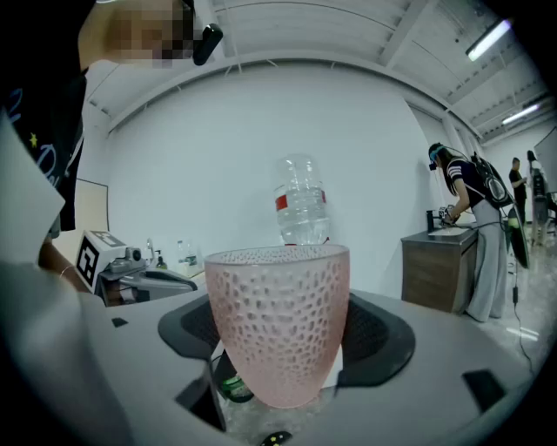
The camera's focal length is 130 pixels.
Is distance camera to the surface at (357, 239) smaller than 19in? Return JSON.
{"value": false}
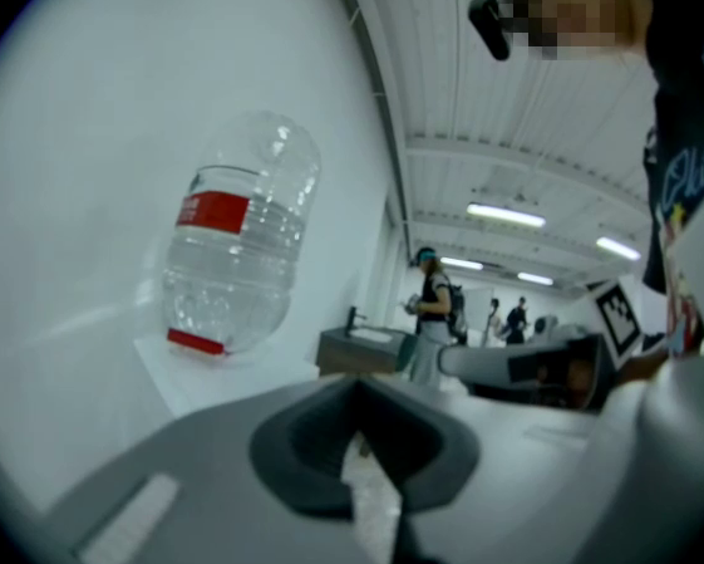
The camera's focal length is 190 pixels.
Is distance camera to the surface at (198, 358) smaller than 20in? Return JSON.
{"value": true}
